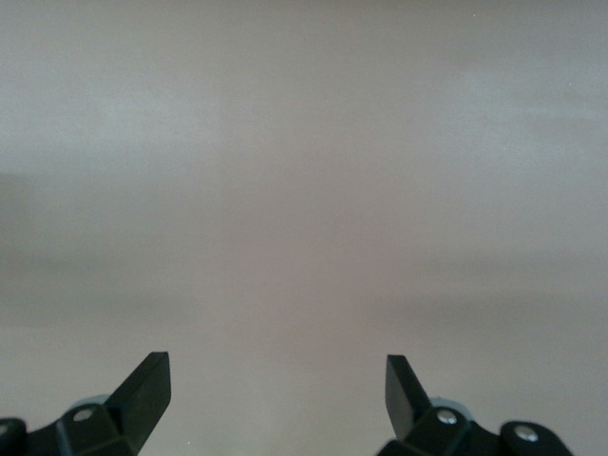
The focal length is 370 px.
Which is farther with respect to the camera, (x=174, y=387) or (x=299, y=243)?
(x=174, y=387)

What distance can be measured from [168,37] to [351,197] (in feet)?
1.162

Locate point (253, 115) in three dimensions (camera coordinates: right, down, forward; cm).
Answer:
(-7.9, -16.9, 54.4)

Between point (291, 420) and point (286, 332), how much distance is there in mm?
159

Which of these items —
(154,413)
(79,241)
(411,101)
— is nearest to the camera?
(154,413)

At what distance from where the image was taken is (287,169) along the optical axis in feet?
1.820

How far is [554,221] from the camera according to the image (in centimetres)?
55.6

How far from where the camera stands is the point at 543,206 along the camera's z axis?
553 mm

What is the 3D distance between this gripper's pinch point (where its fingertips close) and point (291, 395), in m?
0.498

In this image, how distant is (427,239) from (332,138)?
0.213 meters

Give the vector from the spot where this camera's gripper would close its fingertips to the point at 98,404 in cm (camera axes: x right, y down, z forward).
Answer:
(-5.5, -0.5, -4.9)

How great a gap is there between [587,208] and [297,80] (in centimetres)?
47.7

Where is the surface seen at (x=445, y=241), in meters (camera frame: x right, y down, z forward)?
(0.213, 0.019, 0.565)

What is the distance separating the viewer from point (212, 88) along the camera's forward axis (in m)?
0.539

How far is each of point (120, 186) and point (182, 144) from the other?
0.119m

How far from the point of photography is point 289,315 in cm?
59.0

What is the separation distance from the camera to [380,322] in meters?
0.587

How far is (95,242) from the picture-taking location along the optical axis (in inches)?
22.83

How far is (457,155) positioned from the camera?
54.5cm

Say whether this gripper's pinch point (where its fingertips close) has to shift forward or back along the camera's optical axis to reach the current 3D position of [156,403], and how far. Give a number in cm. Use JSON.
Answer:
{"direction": "back", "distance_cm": 2.7}

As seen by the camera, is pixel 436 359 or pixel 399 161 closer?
pixel 399 161

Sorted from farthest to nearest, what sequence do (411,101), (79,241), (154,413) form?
(79,241), (411,101), (154,413)

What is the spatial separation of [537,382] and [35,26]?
37.34 inches

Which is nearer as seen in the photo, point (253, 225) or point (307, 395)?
point (253, 225)

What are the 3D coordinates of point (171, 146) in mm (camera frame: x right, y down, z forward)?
(-204, -125, 554)

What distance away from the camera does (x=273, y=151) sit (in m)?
0.551

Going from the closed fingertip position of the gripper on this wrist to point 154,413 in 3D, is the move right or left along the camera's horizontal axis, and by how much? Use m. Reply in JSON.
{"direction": "left", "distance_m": 0.045}
